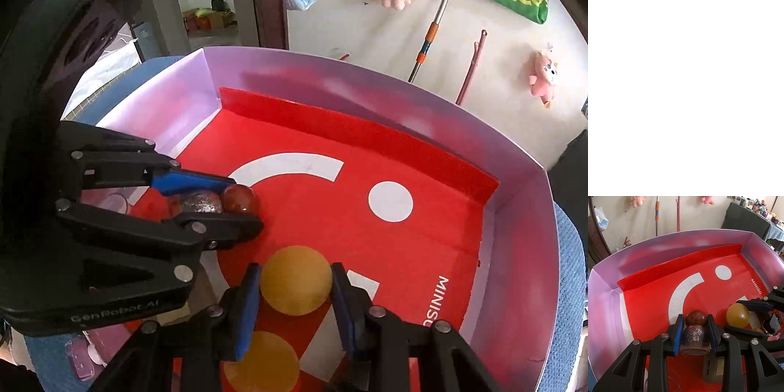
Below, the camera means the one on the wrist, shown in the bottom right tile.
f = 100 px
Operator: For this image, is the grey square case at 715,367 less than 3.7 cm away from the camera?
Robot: no
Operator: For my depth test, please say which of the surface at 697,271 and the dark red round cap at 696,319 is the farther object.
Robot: surface at 697,271
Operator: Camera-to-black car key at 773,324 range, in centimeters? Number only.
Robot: 10.0
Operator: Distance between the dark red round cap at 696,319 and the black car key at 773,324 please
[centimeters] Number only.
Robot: 13.0
